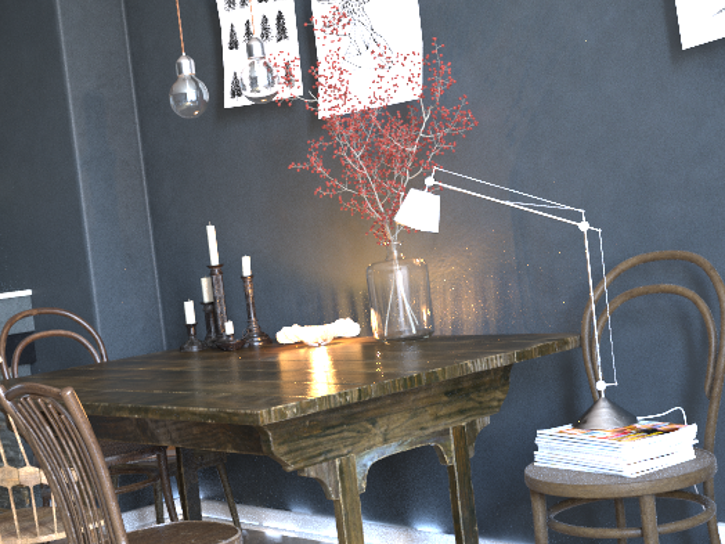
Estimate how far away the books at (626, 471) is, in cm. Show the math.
Opposite edges: (533, 462), (693, 460)
Physical size ≈ 37.6 cm
Apparent size = sqrt((693 - 533)^2 + (462 - 460)^2) = 160 px
Focal length ≈ 1230 px
Distance = focal length * physical size / apparent size = 1230 * 37.6 / 160 = 289.1 cm
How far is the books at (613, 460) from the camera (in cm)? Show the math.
Opposite edges: (536, 463), (694, 457)
Physical size ≈ 37.5 cm
Apparent size = sqrt((694 - 536)^2 + (463 - 457)^2) = 158 px
Distance = focal length * physical size / apparent size = 1230 * 37.5 / 158 = 291.9 cm
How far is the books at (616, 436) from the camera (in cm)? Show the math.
Opposite edges: (537, 437), (695, 434)
Physical size ≈ 37.0 cm
Apparent size = sqrt((695 - 537)^2 + (437 - 434)^2) = 158 px
Distance = focal length * physical size / apparent size = 1230 * 37.0 / 158 = 288.0 cm
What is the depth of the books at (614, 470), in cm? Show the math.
Opposite edges: (534, 463), (693, 460)
Physical size ≈ 37.5 cm
Apparent size = sqrt((693 - 534)^2 + (463 - 460)^2) = 159 px
Distance = focal length * physical size / apparent size = 1230 * 37.5 / 159 = 290.1 cm
